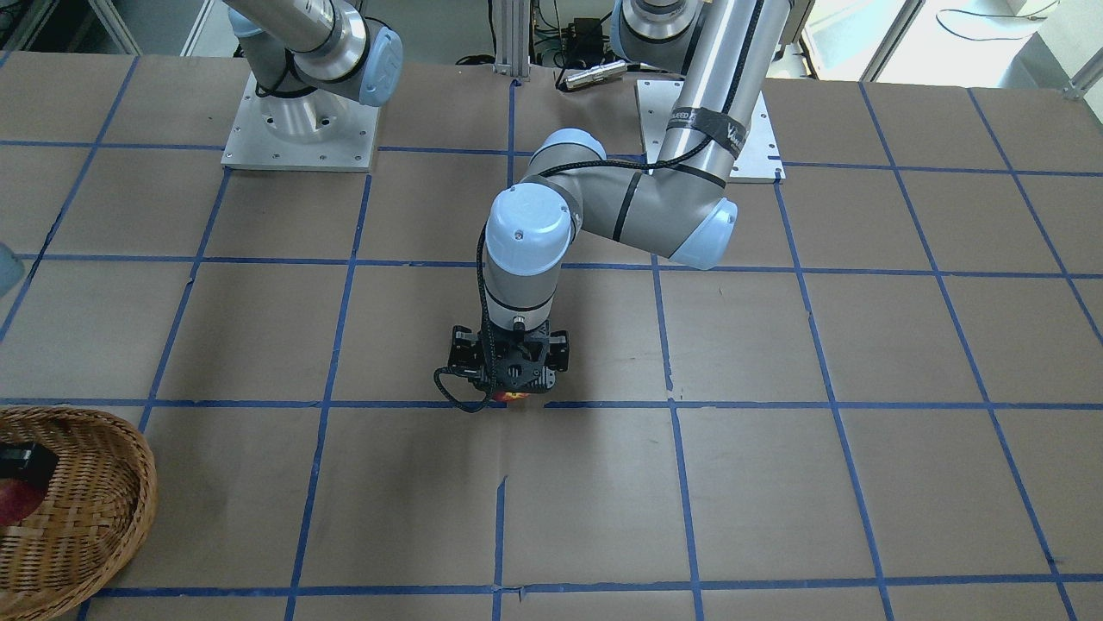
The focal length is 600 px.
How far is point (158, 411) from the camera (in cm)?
82.6
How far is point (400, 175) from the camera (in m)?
1.05
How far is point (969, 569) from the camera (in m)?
0.77
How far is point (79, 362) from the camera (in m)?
0.85
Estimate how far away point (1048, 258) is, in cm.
103.6
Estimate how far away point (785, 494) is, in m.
0.81
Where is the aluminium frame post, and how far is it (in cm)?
(511, 17), 109.0 cm
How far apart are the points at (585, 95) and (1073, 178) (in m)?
0.92
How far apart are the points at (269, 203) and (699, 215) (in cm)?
75.4
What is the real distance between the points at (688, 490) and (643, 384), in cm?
16.0
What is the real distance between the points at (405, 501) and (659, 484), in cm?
33.6
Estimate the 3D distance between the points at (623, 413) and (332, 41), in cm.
64.8
